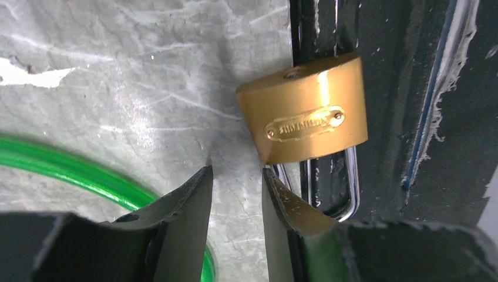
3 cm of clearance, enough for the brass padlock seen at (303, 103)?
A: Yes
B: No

B

